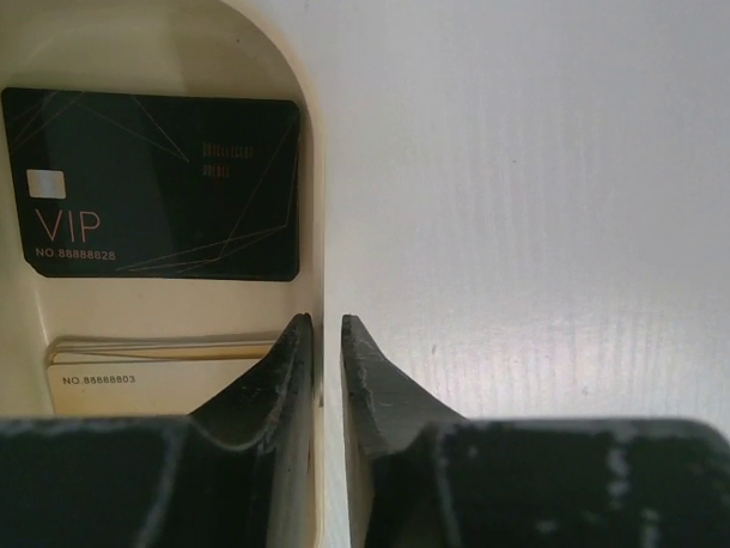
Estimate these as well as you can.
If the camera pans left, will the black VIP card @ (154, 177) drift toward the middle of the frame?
yes

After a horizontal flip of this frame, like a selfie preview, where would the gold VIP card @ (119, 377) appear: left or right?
right

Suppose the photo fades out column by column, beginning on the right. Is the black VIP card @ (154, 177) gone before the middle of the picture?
no

